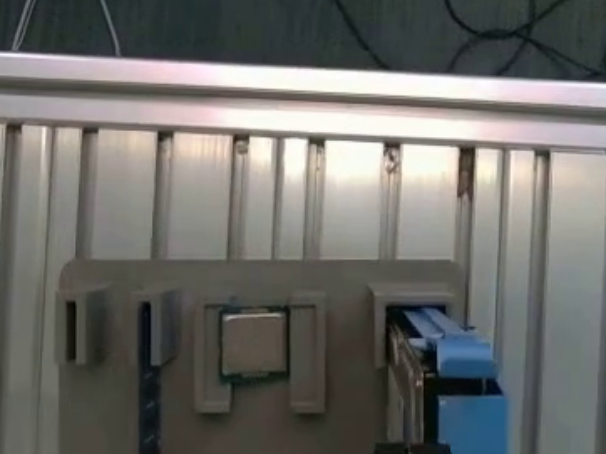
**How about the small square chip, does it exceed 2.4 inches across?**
nope

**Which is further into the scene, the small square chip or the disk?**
small square chip

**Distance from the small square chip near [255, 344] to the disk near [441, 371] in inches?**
6.1

